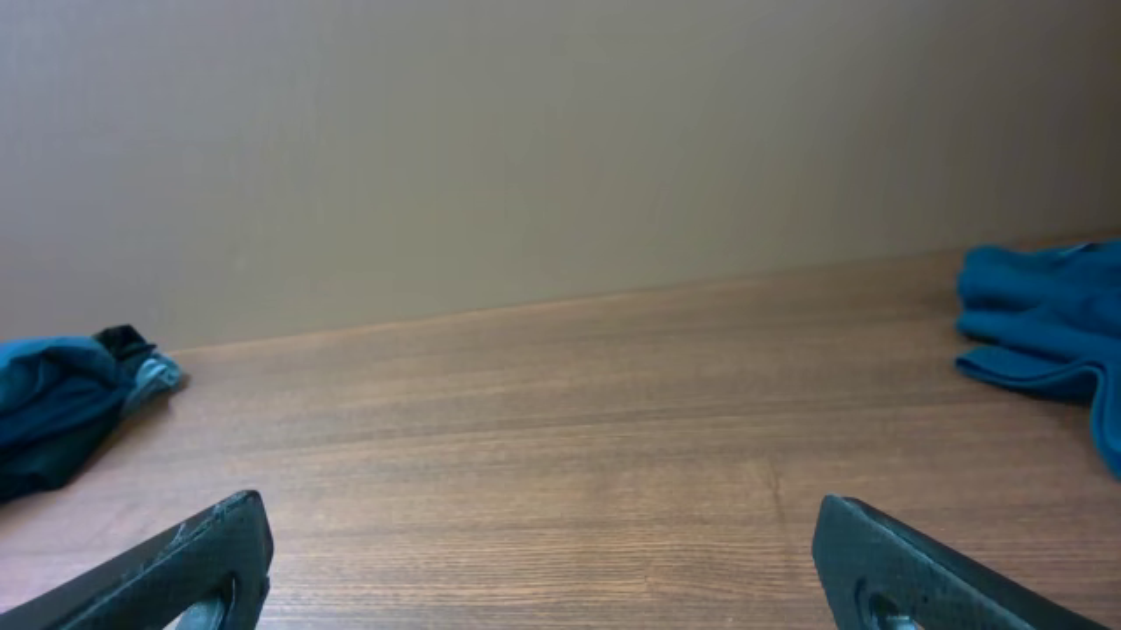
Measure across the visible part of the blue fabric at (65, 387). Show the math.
Real size ≈ 8.1 cm
Edges: (62, 338), (68, 427)
Size in the image = sqrt((68 - 62)^2 + (427 - 338)^2) = 89 px
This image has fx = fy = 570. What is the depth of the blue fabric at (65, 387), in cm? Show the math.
Distance from the camera = focal length * real size / size in the image = 570 * 8.1 / 89 = 51.9 cm
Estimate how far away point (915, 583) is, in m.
0.07
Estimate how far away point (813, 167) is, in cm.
54.3
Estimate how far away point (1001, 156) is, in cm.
52.4
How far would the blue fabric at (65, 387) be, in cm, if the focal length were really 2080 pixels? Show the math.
Distance from the camera = focal length * real size / size in the image = 2080 * 8.1 / 89 = 189.3 cm
